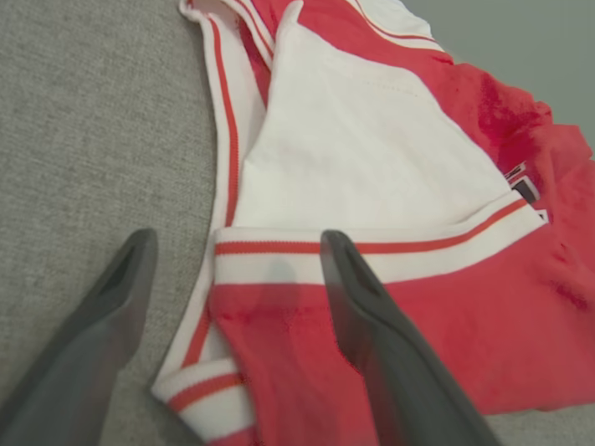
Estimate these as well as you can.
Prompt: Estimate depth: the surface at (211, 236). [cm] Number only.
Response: 11.9

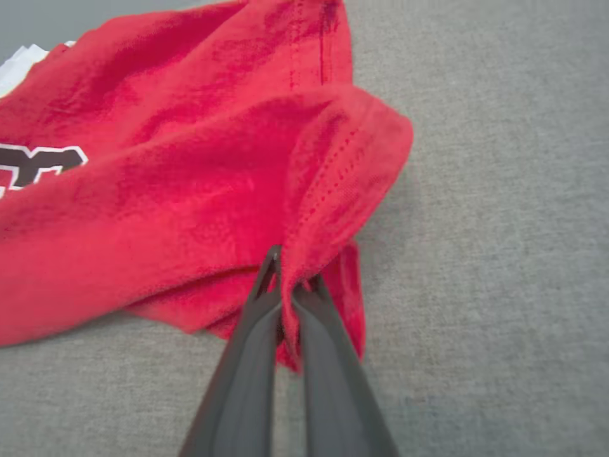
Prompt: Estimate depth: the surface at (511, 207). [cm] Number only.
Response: 12.4

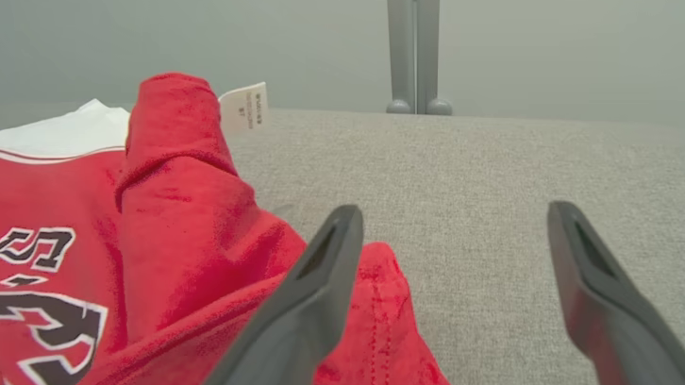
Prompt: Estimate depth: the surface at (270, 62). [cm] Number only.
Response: 75.9

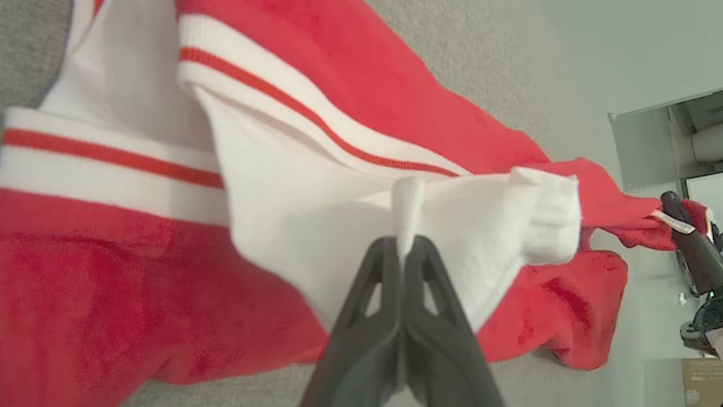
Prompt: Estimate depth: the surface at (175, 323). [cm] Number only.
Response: 12.8

